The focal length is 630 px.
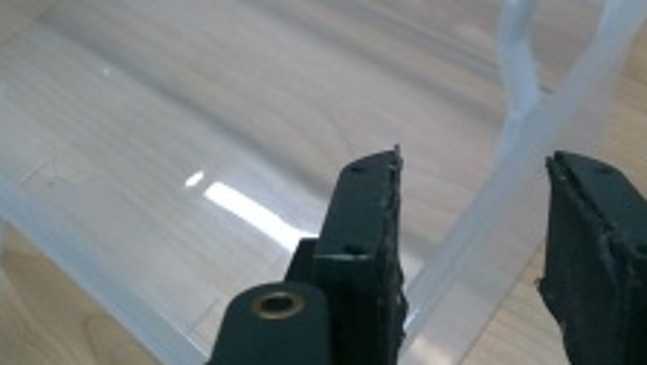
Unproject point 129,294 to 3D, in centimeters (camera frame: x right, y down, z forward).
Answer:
(-7.5, 4.4, 26.4)

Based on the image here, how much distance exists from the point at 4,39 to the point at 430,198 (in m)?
0.265

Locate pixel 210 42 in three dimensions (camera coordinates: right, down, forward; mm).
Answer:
(-58, -74, 343)

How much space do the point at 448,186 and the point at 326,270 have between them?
192mm

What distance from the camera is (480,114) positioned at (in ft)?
0.913

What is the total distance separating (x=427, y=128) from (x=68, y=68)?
199mm

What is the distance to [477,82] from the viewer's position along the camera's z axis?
288 millimetres

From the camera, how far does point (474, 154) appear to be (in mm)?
267

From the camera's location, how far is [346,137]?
0.945ft

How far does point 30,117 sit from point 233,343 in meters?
0.310

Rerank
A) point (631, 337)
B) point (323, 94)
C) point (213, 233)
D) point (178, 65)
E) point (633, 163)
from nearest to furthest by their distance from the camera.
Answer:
point (631, 337) < point (633, 163) < point (213, 233) < point (323, 94) < point (178, 65)

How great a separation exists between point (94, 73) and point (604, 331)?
0.321 meters

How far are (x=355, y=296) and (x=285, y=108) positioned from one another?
0.234 meters

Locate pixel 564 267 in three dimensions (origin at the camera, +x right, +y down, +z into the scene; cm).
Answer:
(3.6, 1.3, 9.0)

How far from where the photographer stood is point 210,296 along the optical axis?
0.861 ft

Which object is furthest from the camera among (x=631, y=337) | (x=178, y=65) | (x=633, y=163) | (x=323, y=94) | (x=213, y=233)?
(x=178, y=65)

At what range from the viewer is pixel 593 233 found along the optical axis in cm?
7.9

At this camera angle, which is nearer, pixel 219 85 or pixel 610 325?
pixel 610 325

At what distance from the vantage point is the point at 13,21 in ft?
1.268

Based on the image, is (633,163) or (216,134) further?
(216,134)

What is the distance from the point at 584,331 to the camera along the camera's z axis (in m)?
0.083

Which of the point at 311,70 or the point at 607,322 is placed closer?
the point at 607,322

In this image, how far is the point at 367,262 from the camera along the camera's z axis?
0.252ft
